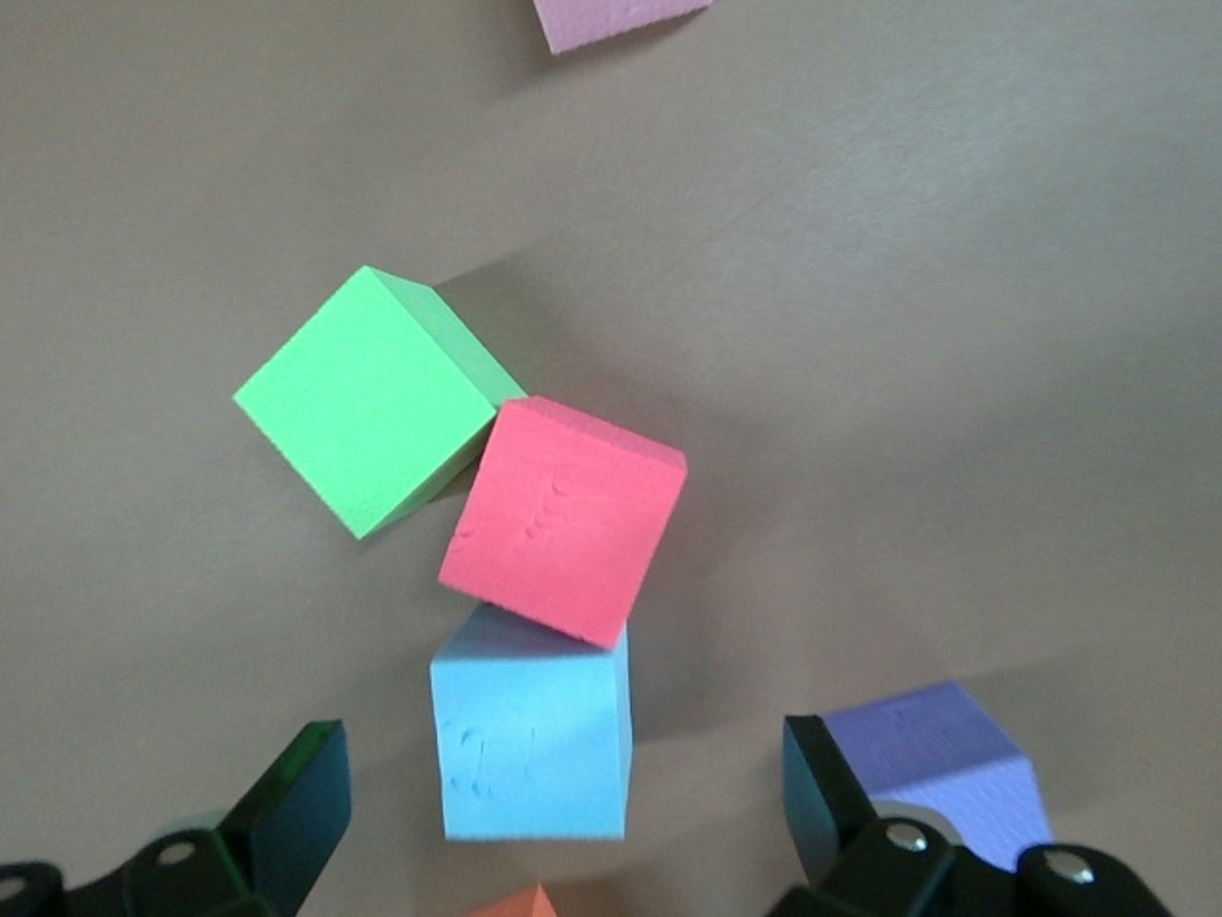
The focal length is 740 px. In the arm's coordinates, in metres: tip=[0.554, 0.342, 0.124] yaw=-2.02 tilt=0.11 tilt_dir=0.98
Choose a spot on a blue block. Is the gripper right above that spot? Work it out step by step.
Blue block: at (927, 749)
Spot straight below the gripper: (601, 631)
Offset right in the image: about 0.107 m
Offset up in the image: about -0.046 m
Image right, in the arm's axes = (cos(yaw), sin(yaw)) = (cos(-2.02), sin(-2.02)) = (-0.434, -0.901)
Image up, in the arm's axes = (-sin(yaw), cos(yaw)) = (0.901, -0.434)
Move = offset right * image right + offset up * image up = 0.107 * (-0.434, -0.901) + (-0.046) * (0.901, -0.434) = (-0.088, -0.076) m
Target = tip + move = (0.554, 0.342) + (-0.088, -0.076) = (0.466, 0.266) m
Length of the move = sqrt((-0.088)^2 + (-0.076)^2) = 0.116 m
Lined up (within 0.02 m)? 0.116 >= 0.02, so no
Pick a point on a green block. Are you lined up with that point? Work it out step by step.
Green block: at (379, 400)
Spot straight below the gripper: (601, 631)
Offset right in the image: about -0.066 m
Offset up in the image: about 0.073 m
Image right, in the arm's axes = (cos(yaw), sin(yaw)) = (cos(-2.02), sin(-2.02)) = (-0.434, -0.901)
Image up, in the arm's axes = (-sin(yaw), cos(yaw)) = (0.901, -0.434)
Move = offset right * image right + offset up * image up = -0.066 * (-0.434, -0.901) + 0.073 * (0.901, -0.434) = (0.094, 0.028) m
Target = tip + move = (0.554, 0.342) + (0.094, 0.028) = (0.648, 0.370) m
Length of the move = sqrt(0.094^2 + 0.028^2) = 0.098 m
Lined up (within 0.02 m)? 0.098 >= 0.02, so no
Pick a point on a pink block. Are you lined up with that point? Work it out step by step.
Pink block: at (575, 495)
Spot straight below the gripper: (601, 631)
Offset right in the image: about -0.007 m
Offset up in the image: about 0.042 m
Image right, in the arm's axes = (cos(yaw), sin(yaw)) = (cos(-2.02), sin(-2.02)) = (-0.434, -0.901)
Image up, in the arm's axes = (-sin(yaw), cos(yaw)) = (0.901, -0.434)
Move = offset right * image right + offset up * image up = -0.007 * (-0.434, -0.901) + 0.042 * (0.901, -0.434) = (0.041, -0.012) m
Target = tip + move = (0.554, 0.342) + (0.041, -0.012) = (0.595, 0.330) m
Length of the move = sqrt(0.041^2 + (-0.012)^2) = 0.043 m
Lined up (within 0.02 m)? 0.043 >= 0.02, so no
